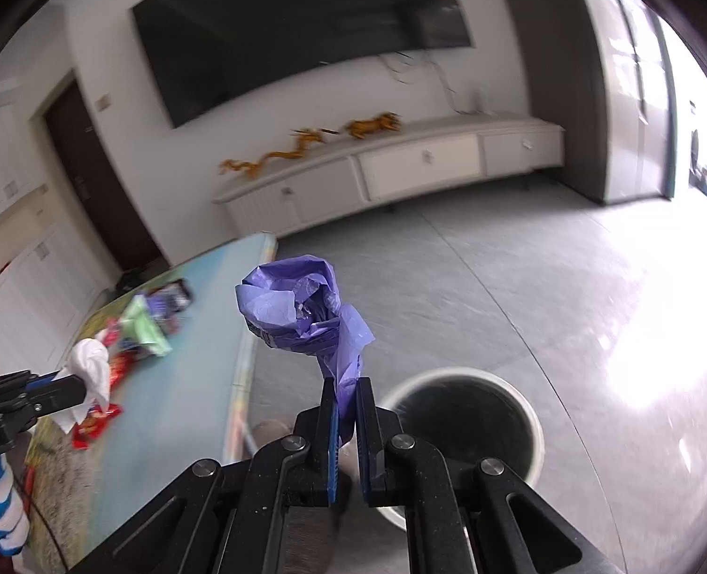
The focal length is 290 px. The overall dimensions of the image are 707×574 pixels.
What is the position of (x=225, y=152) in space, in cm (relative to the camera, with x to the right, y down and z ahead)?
(-63.0, -69.2, 124.3)

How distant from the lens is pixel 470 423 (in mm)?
434

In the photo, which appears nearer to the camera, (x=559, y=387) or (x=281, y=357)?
(x=559, y=387)

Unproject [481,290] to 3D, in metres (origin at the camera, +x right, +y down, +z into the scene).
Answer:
(0.412, 0.007, 0.872)

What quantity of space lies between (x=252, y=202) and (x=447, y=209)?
0.909 meters

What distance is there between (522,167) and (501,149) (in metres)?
0.175

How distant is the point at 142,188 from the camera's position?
4.068 ft

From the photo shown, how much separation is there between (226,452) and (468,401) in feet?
1.219

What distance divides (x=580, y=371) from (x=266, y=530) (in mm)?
814

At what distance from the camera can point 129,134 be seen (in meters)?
1.040

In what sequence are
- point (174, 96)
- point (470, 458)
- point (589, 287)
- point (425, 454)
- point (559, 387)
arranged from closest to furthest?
point (425, 454)
point (470, 458)
point (559, 387)
point (589, 287)
point (174, 96)

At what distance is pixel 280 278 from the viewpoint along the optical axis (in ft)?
0.412

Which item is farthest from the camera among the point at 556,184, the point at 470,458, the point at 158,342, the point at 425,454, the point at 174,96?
the point at 556,184

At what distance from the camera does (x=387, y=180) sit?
1.225 meters

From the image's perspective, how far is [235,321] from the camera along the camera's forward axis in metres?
0.294

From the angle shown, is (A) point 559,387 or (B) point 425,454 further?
(A) point 559,387

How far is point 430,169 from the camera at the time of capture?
1214mm

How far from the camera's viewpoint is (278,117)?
1.197 metres

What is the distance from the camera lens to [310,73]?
109.4 centimetres

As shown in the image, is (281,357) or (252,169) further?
(252,169)

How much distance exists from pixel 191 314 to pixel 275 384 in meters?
0.524

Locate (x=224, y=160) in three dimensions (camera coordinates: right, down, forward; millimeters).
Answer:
(-642, -655, 1268)

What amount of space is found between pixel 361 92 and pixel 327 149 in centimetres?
37.7
